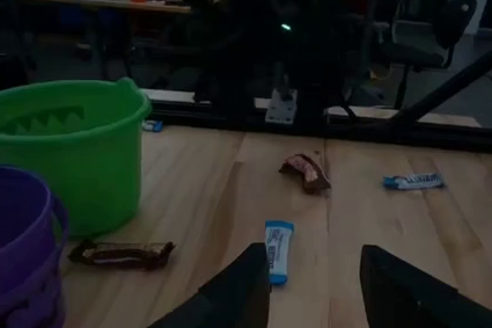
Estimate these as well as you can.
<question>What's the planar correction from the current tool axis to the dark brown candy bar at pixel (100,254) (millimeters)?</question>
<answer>left: 197; down: 124</answer>
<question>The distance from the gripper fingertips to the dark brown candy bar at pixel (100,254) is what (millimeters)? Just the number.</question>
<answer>330</answer>
